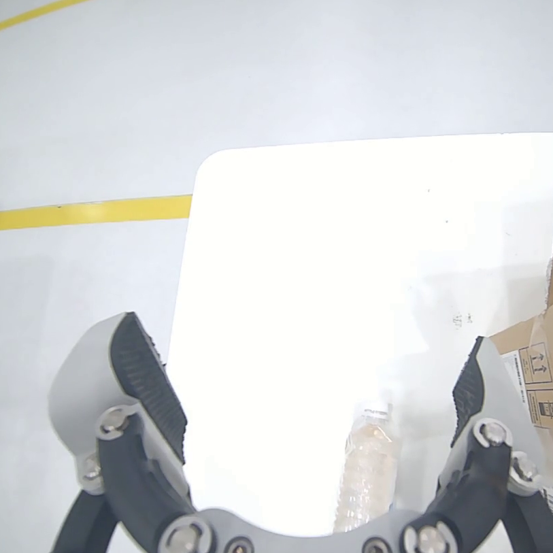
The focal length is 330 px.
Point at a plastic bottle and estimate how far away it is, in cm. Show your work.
Pixel: (373, 449)
Endpoints: (344, 463), (397, 471)
Span in the image = sqrt((397 - 344)^2 + (471 - 463)^2) = 54 px
Physical span ≈ 6.2 cm
Distance from the camera = focal length * physical span / span in the image = 330 * 6.2 / 54 = 37.9 cm
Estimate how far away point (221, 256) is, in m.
0.501
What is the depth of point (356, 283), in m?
0.463
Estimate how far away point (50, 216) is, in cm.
129.6
